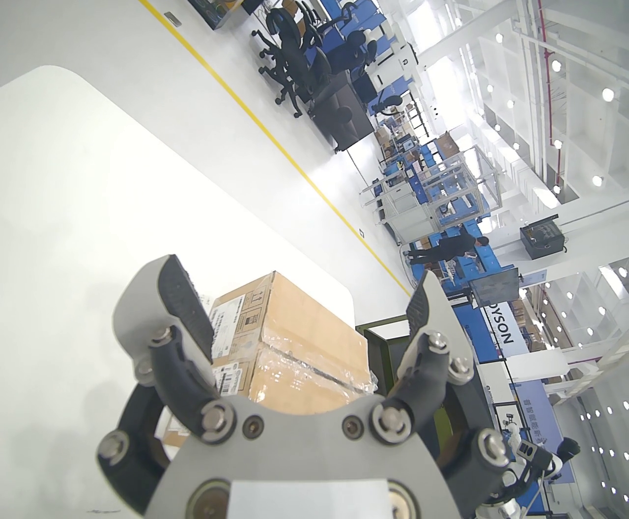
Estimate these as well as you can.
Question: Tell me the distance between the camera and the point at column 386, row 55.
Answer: Approx. 9.4 feet.

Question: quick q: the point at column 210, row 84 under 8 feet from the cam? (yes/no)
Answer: Yes.

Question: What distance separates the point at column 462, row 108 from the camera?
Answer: Approx. 16.8 feet.

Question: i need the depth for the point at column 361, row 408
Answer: Approx. 0.2 feet.

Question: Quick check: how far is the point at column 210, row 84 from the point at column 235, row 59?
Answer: Approx. 2.3 feet.

